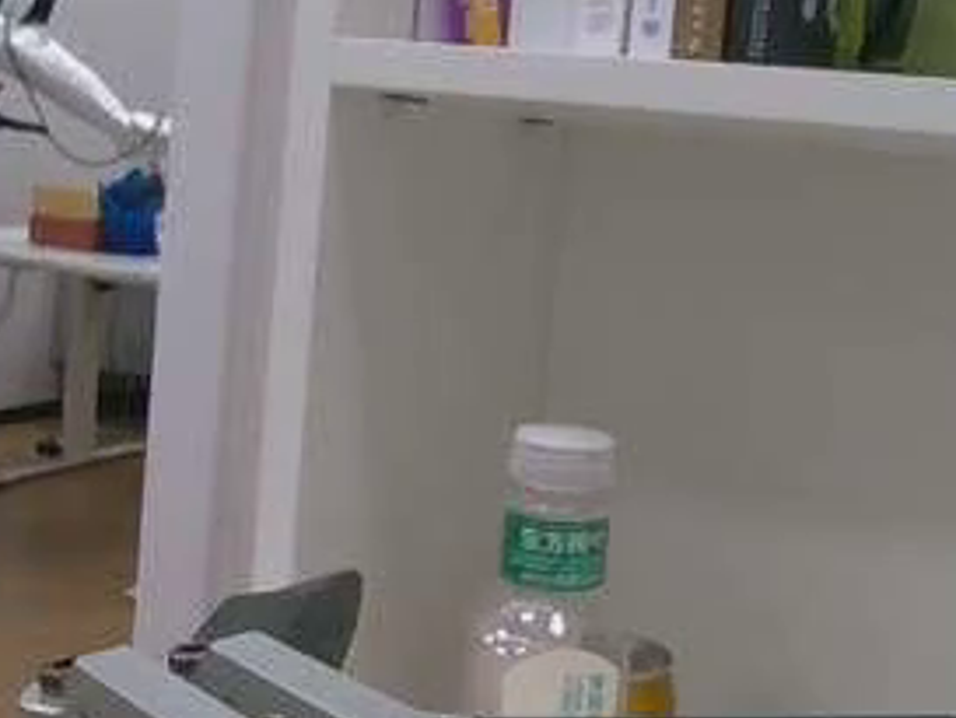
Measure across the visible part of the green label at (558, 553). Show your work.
True span: about 3.6 cm
Opposite edges: (506, 549), (604, 557)
Span in pixels = sqrt((604 - 506)^2 + (557 - 549)^2) = 98 px
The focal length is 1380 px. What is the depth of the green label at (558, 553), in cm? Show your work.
Distance from the camera = focal length * true span / span in pixels = 1380 * 3.6 / 98 = 50.7 cm
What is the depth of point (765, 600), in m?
0.703
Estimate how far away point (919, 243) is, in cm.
66.8
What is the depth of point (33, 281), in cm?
441.5
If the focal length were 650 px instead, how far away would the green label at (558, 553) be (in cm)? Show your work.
Distance from the camera = focal length * true span / span in pixels = 650 * 3.6 / 98 = 23.9 cm
